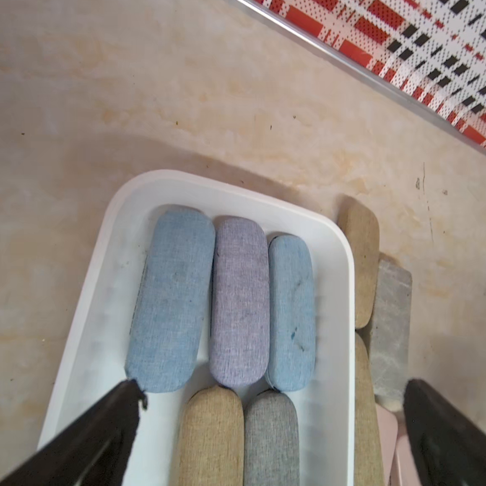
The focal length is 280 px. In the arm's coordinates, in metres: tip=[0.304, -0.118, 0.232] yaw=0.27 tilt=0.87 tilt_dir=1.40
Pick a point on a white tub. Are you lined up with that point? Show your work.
White tub: pixel (102, 337)
Going straight down, the gripper lands at: (177, 354)
Gap right in the image: about -0.062 m
Gap up in the image: about 0.014 m
Image right, in the arm's axes = (cos(yaw), sin(yaw)) = (cos(0.27), sin(0.27)) = (0.964, 0.267)
Image up, in the arm's axes = (-sin(yaw), cos(yaw)) = (-0.267, 0.964)
Move = gap right * image right + gap up * image up = -0.062 * (0.964, 0.267) + 0.014 * (-0.267, 0.964) = (-0.064, -0.003) m
Target = tip + move = (0.304, -0.118) + (-0.064, -0.003) = (0.240, -0.121) m
Distance to move = sqrt((-0.064)^2 + (-0.003)^2) = 0.064 m
Lined up (within 0.02 m)? 0.064 >= 0.02, so no
